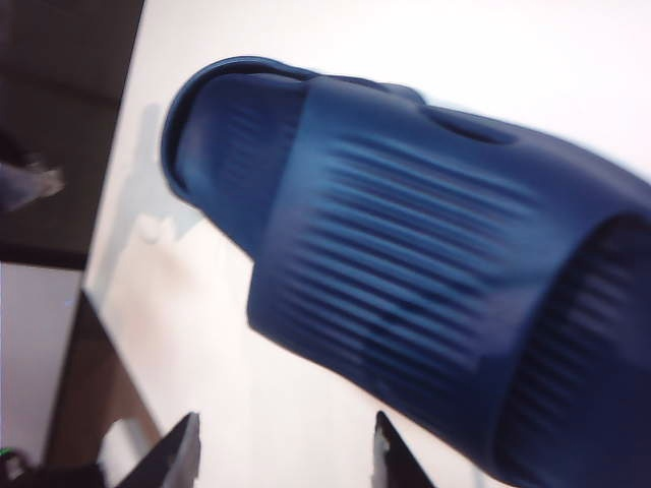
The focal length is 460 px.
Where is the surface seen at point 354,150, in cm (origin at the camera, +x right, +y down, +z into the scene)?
(0.7, -2.9, 14.7)

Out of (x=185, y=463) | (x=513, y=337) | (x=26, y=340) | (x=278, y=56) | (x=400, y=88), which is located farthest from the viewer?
(x=26, y=340)

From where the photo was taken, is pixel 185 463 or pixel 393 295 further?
pixel 393 295

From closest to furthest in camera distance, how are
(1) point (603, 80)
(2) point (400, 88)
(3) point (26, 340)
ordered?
(1) point (603, 80) < (2) point (400, 88) < (3) point (26, 340)

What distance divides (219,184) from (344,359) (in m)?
0.158

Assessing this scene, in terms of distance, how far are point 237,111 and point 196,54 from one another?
0.312m

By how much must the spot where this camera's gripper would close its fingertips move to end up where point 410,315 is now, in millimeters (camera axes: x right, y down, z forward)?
(33, -15, 43)

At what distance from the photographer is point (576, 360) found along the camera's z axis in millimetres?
146

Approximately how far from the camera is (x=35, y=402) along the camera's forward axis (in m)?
1.088

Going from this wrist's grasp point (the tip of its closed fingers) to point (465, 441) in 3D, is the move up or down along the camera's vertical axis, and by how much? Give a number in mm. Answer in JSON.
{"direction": "down", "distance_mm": 25}

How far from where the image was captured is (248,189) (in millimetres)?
255

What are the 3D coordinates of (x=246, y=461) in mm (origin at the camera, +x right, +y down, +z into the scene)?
(-60, 154, 327)

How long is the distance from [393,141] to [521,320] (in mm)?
65

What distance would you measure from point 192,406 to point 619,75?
0.385 metres

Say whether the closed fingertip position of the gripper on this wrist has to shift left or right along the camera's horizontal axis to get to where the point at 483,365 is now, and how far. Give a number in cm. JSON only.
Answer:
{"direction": "right", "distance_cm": 5.3}

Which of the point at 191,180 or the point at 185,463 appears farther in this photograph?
the point at 191,180

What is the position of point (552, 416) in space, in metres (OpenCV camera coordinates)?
(0.072, 0.056, 0.150)

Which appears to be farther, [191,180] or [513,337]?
[191,180]

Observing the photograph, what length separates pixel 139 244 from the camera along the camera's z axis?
58.1 centimetres

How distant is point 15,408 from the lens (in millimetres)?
1063

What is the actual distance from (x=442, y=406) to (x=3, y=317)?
3.699 feet

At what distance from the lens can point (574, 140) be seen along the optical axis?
18.1 cm

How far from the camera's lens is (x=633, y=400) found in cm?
13.4

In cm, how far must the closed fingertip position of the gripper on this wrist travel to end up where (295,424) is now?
20.9

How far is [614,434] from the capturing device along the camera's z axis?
13.5cm

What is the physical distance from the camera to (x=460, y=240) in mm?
135

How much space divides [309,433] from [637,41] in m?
0.251
